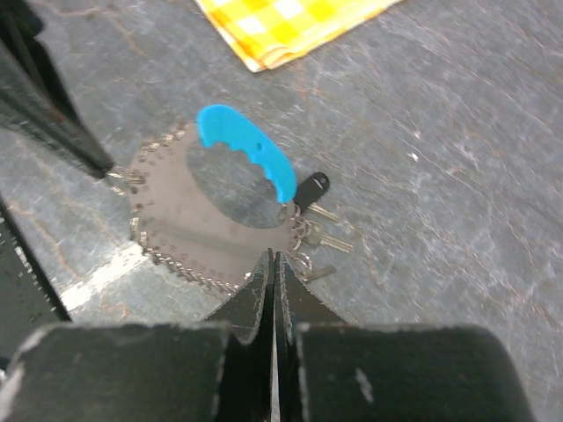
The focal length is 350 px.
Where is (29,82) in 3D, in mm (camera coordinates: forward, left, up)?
(137, 100, 52)

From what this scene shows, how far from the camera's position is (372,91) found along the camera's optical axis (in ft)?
1.192

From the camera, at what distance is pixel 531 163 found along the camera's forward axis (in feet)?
1.172

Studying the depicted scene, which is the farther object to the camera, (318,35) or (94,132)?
(318,35)

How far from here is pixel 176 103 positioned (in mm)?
344

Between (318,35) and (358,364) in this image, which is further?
(318,35)

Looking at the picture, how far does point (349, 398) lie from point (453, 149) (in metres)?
0.377

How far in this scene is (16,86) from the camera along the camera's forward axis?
135mm

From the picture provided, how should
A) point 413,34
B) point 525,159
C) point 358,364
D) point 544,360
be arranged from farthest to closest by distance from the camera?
point 413,34 → point 525,159 → point 544,360 → point 358,364

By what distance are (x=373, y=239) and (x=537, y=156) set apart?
20.5 centimetres

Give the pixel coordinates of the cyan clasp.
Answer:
(249, 150)

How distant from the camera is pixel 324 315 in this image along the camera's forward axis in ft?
0.272

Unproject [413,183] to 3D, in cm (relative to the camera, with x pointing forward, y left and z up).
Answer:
(34.3, -13.4, 2.9)

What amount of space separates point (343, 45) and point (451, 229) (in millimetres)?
225

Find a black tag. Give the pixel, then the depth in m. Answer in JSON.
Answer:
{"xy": [310, 187], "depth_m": 0.331}

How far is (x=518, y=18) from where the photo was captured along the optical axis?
1.314 feet

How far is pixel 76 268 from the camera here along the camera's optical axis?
0.989ft

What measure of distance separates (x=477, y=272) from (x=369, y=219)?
11.4cm

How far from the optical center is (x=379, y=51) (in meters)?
0.376
